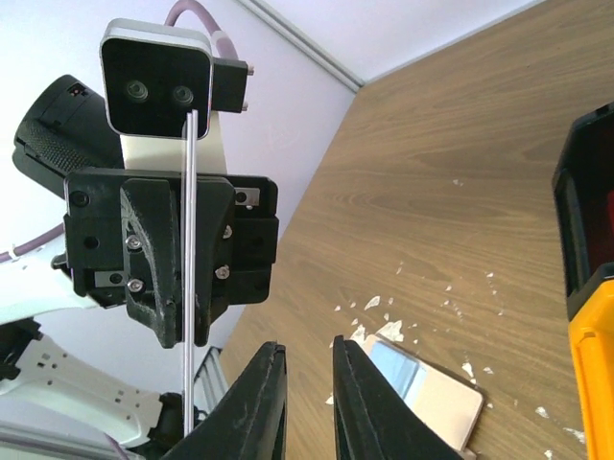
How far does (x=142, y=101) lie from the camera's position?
15.5cm

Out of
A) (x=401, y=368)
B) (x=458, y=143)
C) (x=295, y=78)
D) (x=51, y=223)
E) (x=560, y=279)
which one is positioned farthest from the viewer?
(x=295, y=78)

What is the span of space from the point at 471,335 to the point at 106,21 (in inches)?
32.48

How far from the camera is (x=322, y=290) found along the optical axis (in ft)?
1.915

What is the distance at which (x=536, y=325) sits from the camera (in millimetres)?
285

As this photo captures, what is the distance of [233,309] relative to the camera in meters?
0.873

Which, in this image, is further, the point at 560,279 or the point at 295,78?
the point at 295,78

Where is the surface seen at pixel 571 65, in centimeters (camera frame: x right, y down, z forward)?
(26.6, -16.8, 37.6)

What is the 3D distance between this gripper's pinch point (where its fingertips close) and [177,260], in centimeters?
6.2

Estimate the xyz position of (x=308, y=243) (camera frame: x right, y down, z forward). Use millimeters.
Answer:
(0, 23, 711)

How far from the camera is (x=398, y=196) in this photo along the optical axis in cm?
53.0

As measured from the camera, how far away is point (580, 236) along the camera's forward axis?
244 millimetres

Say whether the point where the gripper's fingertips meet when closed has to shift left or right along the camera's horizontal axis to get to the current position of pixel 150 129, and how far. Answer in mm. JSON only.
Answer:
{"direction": "left", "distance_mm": 70}

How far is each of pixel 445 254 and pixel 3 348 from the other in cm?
48.3

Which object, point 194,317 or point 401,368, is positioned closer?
point 194,317

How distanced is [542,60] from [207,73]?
0.419 m

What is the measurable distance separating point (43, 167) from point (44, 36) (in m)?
0.640

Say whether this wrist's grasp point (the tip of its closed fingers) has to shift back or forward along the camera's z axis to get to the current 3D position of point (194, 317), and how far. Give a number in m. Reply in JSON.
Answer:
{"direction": "forward", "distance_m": 0.022}

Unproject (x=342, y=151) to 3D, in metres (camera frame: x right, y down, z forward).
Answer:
(0.072, -0.166, 0.783)

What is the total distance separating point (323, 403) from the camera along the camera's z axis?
1.490 feet

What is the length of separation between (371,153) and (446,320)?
14.91 inches

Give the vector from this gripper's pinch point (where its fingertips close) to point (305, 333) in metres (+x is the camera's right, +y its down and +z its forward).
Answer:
(-0.005, 0.120, 0.471)

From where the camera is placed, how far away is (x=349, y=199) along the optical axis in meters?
0.654

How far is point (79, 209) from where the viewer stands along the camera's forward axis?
0.538ft

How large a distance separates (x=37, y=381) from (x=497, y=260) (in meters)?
0.505

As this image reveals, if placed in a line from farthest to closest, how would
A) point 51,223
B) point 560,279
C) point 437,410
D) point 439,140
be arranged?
point 51,223 > point 439,140 > point 437,410 > point 560,279

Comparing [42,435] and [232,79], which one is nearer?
[232,79]
